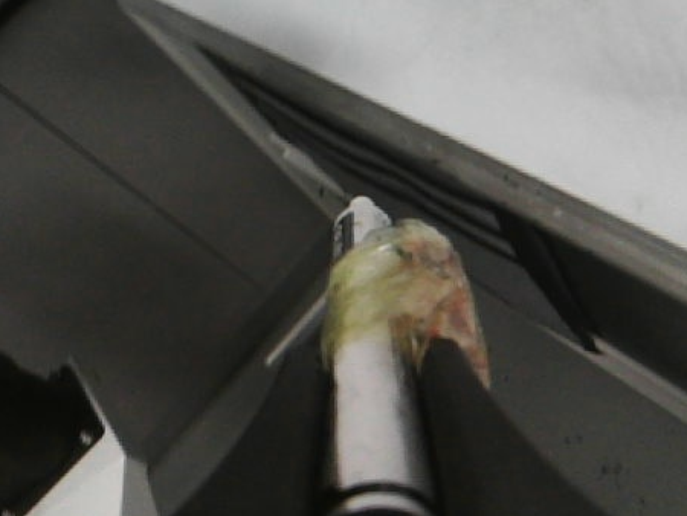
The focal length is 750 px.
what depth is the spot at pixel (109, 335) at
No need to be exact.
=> 51 in
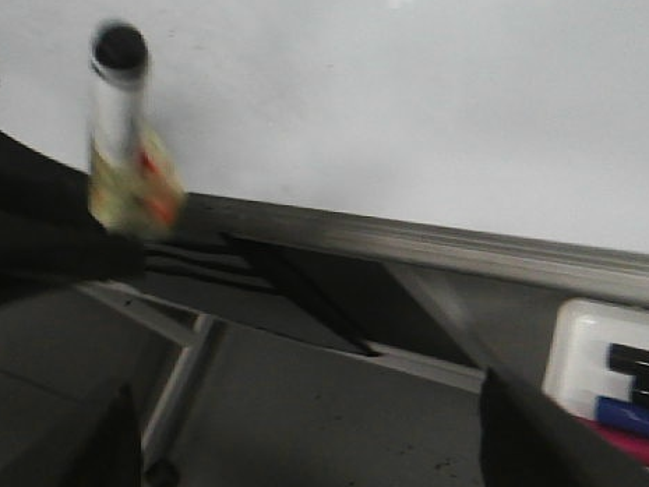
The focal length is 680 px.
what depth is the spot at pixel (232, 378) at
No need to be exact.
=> 56 in
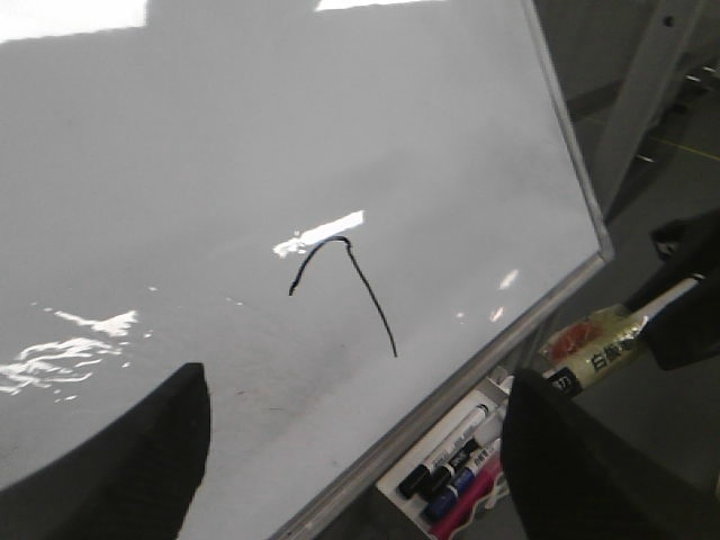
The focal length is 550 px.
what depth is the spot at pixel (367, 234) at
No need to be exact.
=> 15 in
